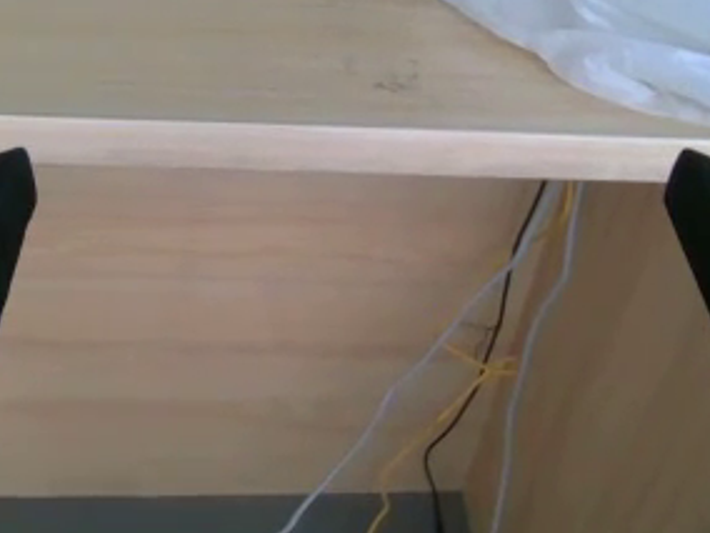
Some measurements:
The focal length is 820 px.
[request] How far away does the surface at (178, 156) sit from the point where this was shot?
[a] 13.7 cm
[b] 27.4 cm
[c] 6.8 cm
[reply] [b] 27.4 cm
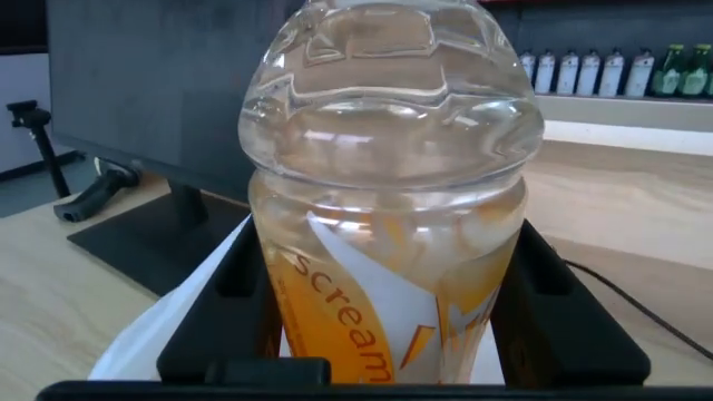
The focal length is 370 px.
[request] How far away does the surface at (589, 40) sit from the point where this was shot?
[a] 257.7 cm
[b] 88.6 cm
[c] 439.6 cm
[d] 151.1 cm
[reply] [d] 151.1 cm
